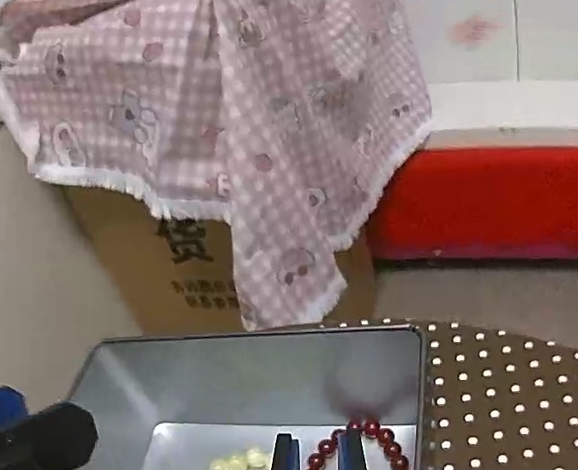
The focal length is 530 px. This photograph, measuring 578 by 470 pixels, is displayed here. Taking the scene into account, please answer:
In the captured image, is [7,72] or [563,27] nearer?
[7,72]

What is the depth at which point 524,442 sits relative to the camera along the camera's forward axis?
7.95 inches

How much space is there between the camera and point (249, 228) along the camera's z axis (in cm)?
70.3

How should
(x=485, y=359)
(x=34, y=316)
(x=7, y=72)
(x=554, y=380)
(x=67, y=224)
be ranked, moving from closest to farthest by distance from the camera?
(x=554, y=380) → (x=485, y=359) → (x=7, y=72) → (x=34, y=316) → (x=67, y=224)

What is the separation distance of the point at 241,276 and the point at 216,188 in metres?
0.129

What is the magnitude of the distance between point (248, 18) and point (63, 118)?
347mm

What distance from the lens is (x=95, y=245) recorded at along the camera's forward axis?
1032 millimetres

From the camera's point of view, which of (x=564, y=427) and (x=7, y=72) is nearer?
(x=564, y=427)

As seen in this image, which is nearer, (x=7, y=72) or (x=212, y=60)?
(x=212, y=60)

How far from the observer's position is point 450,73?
1.353 m

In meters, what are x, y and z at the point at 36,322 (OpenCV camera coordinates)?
(-0.462, 0.143, 0.882)

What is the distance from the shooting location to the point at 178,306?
1.066 m

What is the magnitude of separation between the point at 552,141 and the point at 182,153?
0.803 m

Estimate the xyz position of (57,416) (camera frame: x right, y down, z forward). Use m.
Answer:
(-0.063, 0.047, 0.128)

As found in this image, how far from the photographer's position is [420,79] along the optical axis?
116.5cm

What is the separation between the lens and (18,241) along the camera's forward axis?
85.7 centimetres

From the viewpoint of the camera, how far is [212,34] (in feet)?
2.151

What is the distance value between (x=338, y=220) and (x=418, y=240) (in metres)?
0.442

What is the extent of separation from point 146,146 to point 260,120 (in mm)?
186

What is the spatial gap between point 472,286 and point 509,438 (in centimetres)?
111.3

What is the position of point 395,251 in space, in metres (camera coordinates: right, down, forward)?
(0.264, 0.039, 1.303)

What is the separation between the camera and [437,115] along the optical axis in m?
1.195

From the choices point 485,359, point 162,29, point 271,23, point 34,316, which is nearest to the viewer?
point 485,359
